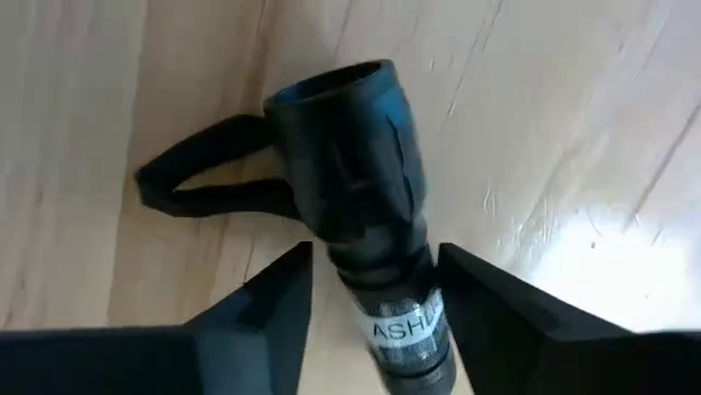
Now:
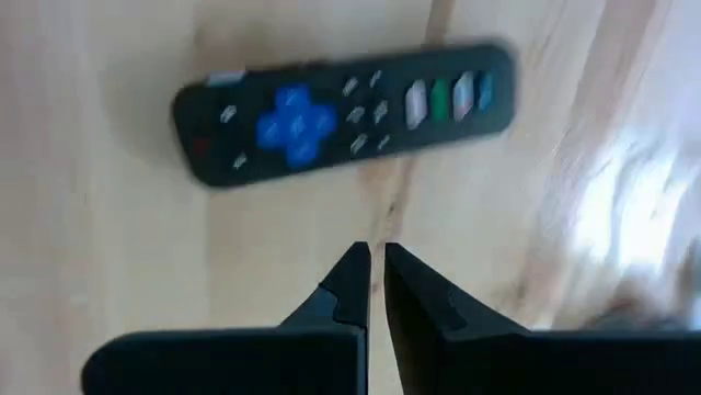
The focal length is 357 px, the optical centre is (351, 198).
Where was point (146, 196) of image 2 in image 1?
out of view
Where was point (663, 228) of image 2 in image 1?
out of view
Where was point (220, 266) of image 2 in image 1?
out of view
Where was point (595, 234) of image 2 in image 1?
out of view
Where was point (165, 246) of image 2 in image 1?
out of view
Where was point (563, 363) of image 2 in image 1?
on the gripper
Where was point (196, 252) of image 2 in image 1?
out of view
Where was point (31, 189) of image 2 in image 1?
out of view
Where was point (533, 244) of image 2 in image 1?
out of view
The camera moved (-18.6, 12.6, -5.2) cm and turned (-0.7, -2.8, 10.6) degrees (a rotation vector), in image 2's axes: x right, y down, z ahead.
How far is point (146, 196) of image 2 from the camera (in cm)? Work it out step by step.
Match in image 1: out of view, so can't triangulate
Depth: about 15.9 cm
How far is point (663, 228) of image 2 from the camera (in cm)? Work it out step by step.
Match in image 1: out of view, so can't triangulate
Depth: about 24.5 cm
